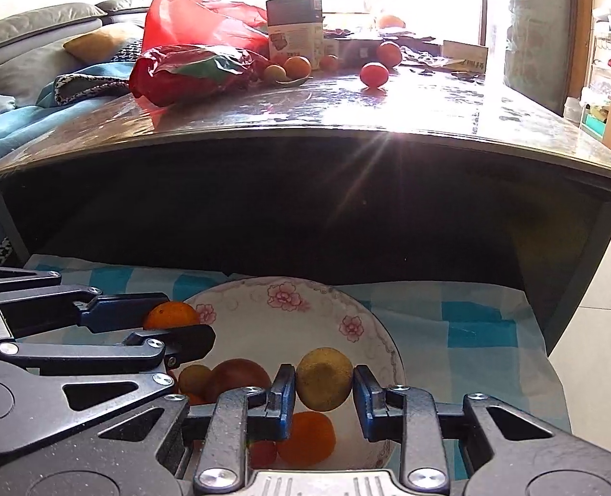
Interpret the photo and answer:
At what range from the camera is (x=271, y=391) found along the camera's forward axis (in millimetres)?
104

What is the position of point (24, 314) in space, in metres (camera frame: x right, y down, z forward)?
(-0.121, 0.024, 0.116)

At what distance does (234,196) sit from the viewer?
0.827 feet

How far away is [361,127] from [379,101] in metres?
0.087

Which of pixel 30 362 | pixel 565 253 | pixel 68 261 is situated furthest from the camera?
pixel 68 261

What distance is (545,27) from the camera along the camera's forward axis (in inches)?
67.02

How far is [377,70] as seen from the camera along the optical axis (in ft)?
1.040

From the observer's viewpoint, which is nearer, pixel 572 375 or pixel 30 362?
pixel 30 362

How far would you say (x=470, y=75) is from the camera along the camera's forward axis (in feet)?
1.529

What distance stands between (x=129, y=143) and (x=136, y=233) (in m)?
0.093

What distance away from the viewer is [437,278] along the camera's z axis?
0.879ft

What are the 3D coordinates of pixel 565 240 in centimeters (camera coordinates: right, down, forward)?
(19.4, -1.1, 21.7)

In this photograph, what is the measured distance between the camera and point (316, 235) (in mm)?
263

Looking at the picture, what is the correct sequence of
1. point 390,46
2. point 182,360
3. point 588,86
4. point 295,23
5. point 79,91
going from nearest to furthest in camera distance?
1. point 182,360
2. point 295,23
3. point 390,46
4. point 79,91
5. point 588,86

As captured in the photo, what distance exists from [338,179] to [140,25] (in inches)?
56.70

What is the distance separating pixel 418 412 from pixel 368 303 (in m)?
0.186

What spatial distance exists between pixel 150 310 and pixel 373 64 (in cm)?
29.8

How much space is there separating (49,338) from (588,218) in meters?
0.465

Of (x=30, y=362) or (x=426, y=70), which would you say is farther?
(x=426, y=70)

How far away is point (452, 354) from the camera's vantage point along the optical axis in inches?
8.55

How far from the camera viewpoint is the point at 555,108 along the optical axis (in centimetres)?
195.5

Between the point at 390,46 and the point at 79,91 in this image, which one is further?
the point at 79,91

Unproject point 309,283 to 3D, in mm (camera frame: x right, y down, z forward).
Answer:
(3, 25, 250)
